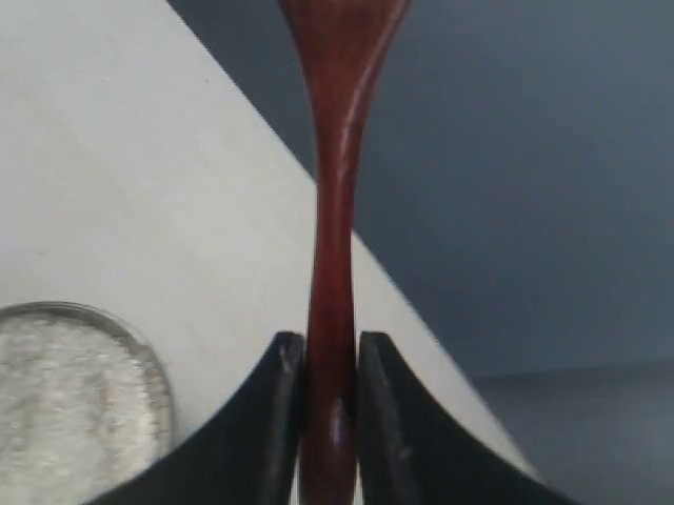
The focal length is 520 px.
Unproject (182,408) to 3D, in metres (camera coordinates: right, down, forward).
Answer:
(-0.107, 0.125, 0.366)

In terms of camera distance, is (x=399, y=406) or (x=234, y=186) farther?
(x=234, y=186)

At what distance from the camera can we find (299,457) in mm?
107

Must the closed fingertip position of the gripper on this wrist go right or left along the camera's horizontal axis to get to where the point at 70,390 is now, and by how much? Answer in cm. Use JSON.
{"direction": "left", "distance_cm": 13.7}

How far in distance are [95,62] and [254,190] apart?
0.160 m

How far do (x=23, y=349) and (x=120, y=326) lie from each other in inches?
1.82

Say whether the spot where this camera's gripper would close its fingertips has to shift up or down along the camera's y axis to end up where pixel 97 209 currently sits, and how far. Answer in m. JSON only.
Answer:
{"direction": "up", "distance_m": 0.047}

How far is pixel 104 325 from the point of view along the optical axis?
0.285 m

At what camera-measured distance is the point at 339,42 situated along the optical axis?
0.100m

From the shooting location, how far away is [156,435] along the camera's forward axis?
0.293 meters

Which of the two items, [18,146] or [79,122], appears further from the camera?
[79,122]

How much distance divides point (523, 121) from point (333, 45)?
608 millimetres

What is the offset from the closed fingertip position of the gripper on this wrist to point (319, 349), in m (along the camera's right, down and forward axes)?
(-0.003, -0.008, -0.015)

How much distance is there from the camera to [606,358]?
86.9cm

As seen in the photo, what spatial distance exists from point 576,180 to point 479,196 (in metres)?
0.128

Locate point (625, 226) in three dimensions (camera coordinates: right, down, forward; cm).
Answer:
(38.7, -0.6, 70.0)

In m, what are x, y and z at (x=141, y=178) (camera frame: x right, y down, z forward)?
(-0.147, -0.040, 0.397)

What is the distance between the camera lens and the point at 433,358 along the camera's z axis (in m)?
0.577

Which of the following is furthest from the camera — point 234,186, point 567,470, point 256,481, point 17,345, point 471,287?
point 567,470

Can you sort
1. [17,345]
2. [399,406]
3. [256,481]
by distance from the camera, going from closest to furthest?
[256,481] → [399,406] → [17,345]

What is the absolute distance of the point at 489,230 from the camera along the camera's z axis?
787 mm

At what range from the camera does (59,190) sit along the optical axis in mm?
353

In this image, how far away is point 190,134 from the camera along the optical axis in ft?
1.443

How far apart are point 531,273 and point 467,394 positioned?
28.6cm

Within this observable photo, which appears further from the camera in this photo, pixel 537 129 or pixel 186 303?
pixel 537 129

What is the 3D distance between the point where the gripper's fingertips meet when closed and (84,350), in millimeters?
212

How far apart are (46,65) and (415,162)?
0.499 metres
